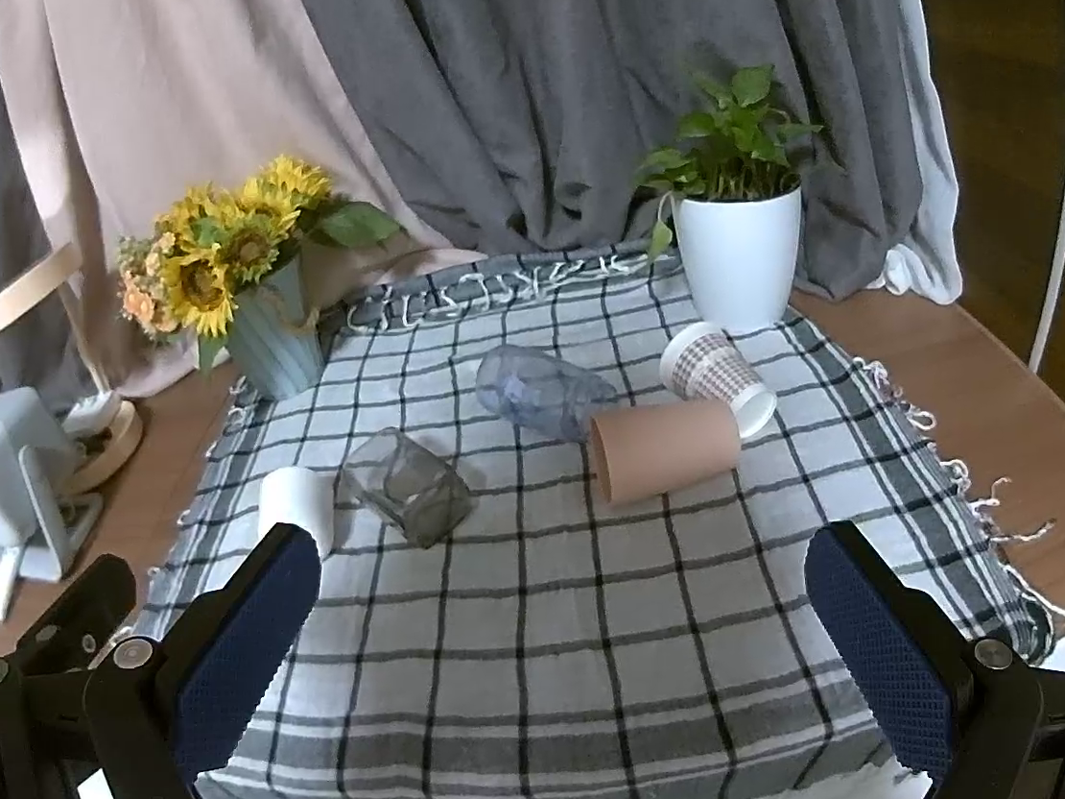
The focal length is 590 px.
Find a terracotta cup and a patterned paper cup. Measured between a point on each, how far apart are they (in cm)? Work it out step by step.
Terracotta cup: pixel (661, 448), depth ≈ 42.2 cm
Patterned paper cup: pixel (698, 366), depth ≈ 49.6 cm
Difference in the image plane ≈ 7.4 cm
Depth difference = 49.6 − 42.2 = 7.4 cm
Total distance = √(difference in the image plane² + depth difference²) = √(7.4² + 7.4²) = 10.5 cm
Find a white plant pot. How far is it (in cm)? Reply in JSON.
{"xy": [736, 249], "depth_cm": 56.1}
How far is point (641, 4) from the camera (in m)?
0.60
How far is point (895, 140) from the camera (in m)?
0.53
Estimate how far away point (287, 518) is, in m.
0.42
